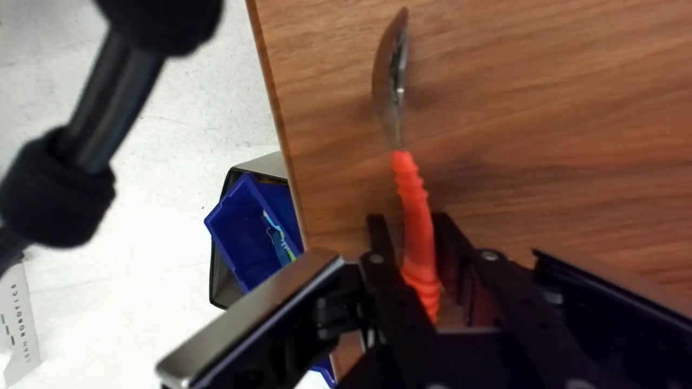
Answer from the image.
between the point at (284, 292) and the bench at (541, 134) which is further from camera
The bench at (541, 134) is farther.
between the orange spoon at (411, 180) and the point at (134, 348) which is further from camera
The point at (134, 348) is farther.
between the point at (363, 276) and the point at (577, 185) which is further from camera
The point at (577, 185) is farther.
